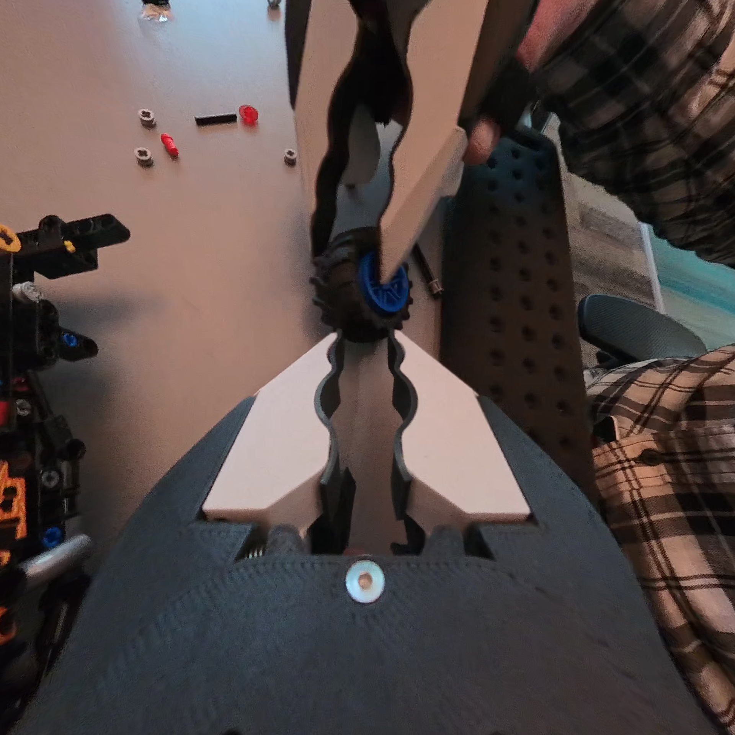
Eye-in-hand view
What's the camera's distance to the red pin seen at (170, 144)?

16.4 cm

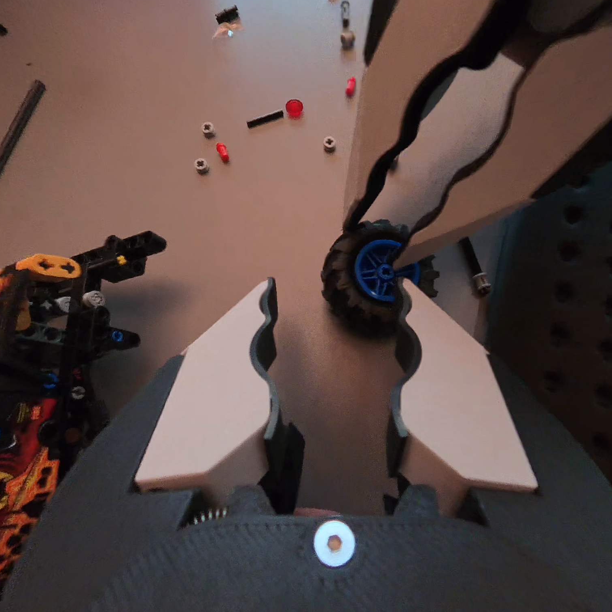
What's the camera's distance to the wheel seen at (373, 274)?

15.2 cm

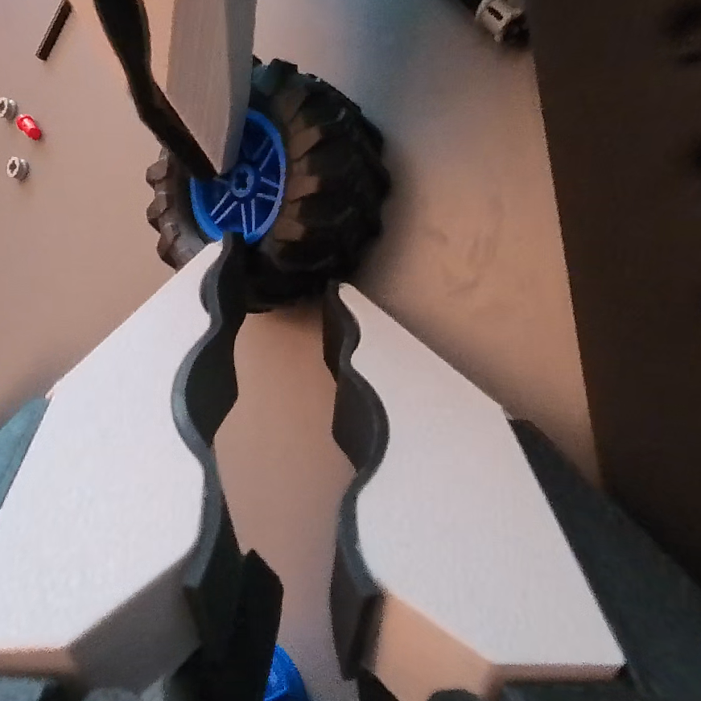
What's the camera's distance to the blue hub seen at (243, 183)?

14.7 cm

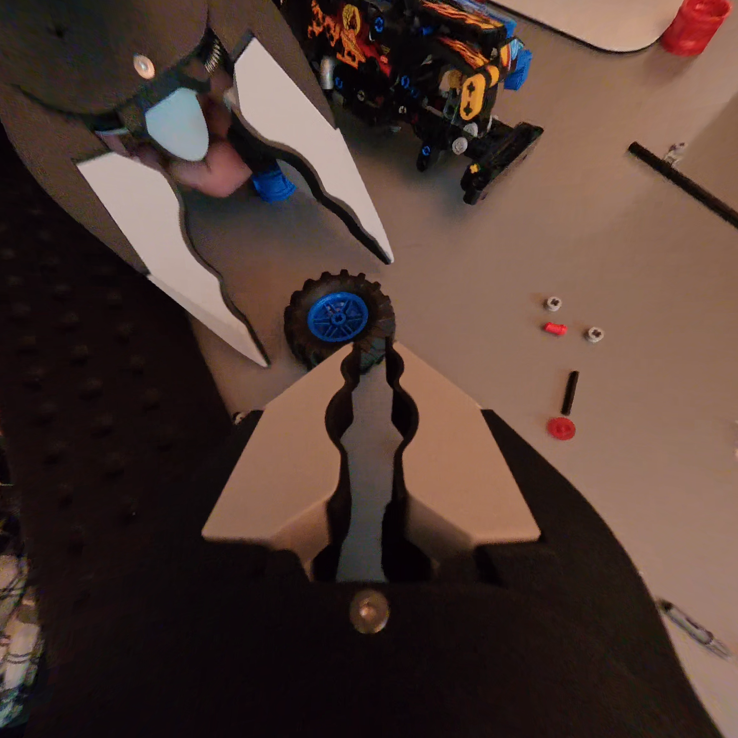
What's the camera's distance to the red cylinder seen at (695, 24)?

22.9 cm

